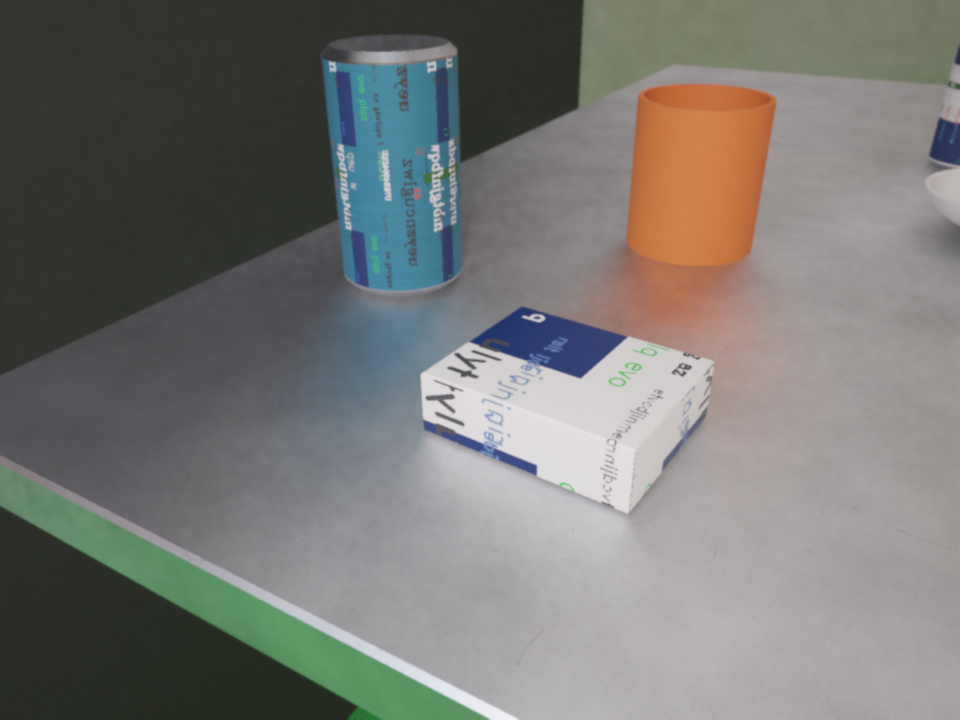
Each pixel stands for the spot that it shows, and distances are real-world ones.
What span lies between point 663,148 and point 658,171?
13 millimetres

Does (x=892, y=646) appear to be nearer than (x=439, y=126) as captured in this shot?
Yes

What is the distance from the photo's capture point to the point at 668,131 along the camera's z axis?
41.9 centimetres

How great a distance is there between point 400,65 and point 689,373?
7.50 inches

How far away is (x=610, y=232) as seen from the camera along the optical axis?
49.5 centimetres

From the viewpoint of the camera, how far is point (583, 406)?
0.894 ft

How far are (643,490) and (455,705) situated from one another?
0.331 ft

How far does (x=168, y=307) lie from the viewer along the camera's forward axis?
0.41 metres

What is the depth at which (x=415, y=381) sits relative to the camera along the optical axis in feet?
1.12

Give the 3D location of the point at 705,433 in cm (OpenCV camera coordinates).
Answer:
(8.7, 2.8, 30.4)

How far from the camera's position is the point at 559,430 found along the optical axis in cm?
26.5

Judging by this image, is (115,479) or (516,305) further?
(516,305)

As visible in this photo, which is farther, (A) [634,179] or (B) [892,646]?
(A) [634,179]

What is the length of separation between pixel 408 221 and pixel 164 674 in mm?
512

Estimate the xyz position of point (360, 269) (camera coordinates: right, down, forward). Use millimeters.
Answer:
(-63, -47, 411)

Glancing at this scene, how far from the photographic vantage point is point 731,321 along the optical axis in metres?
0.39

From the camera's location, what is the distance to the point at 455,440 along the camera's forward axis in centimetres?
29.9
